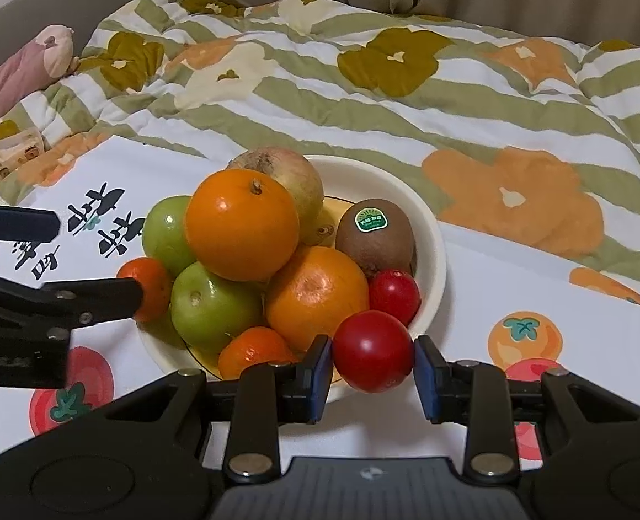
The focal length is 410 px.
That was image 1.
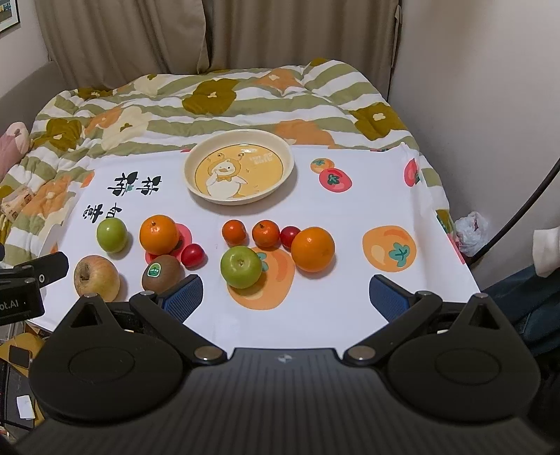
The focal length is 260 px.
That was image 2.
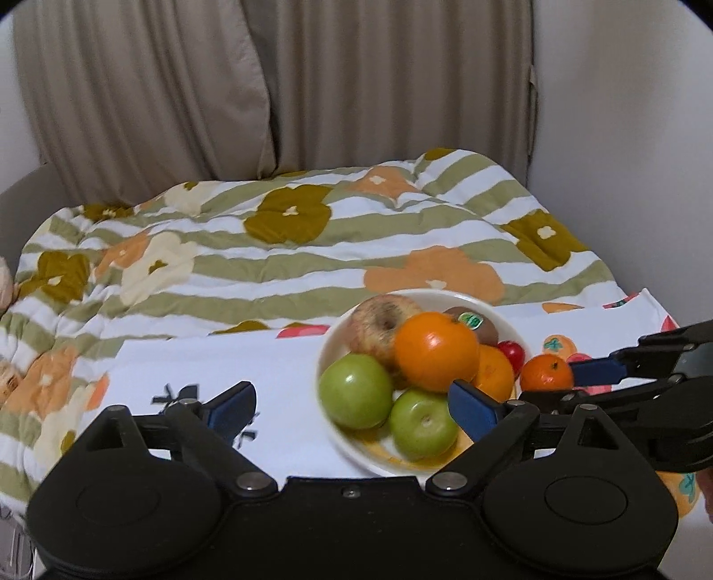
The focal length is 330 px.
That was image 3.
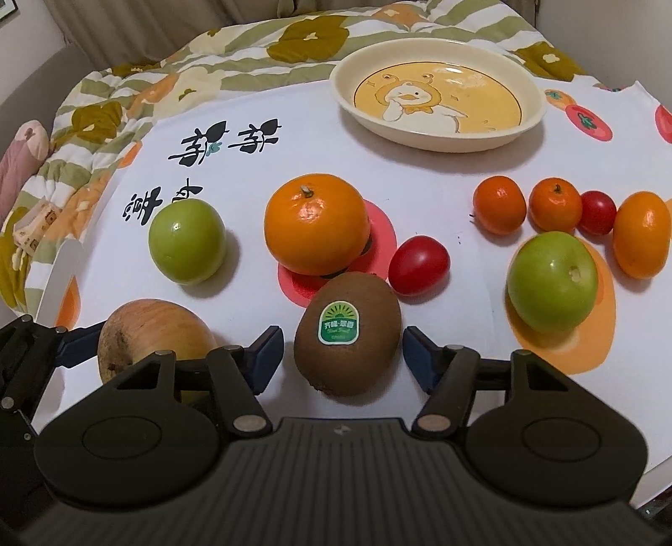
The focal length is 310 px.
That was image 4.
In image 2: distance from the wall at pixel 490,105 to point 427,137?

44.6 cm

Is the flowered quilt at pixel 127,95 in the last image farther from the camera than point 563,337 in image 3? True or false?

true

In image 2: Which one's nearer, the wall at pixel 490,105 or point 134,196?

point 134,196

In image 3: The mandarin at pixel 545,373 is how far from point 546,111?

124.8 cm

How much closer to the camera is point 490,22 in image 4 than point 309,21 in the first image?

38.6 cm

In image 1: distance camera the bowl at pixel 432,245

23.7 cm

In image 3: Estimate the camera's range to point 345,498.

5.8 cm

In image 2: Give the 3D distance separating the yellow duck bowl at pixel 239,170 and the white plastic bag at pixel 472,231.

74.5 cm

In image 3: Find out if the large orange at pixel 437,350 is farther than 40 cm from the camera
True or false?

false

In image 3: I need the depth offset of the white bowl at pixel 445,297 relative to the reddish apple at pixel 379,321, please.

6.4 cm

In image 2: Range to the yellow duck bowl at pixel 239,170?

46.1 cm

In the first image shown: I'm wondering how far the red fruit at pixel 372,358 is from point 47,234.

19.2 cm

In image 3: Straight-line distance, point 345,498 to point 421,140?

133.7 cm

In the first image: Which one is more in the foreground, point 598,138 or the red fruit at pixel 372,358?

the red fruit at pixel 372,358

